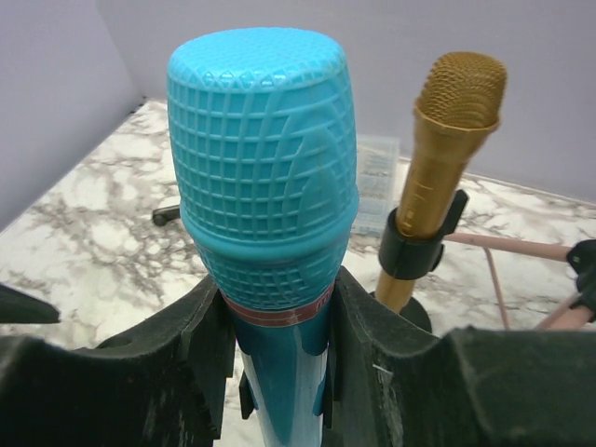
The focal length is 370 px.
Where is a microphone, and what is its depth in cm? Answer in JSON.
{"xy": [262, 107], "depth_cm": 6.3}
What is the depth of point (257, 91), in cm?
6.2
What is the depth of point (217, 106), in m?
0.06
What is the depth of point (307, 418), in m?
0.15
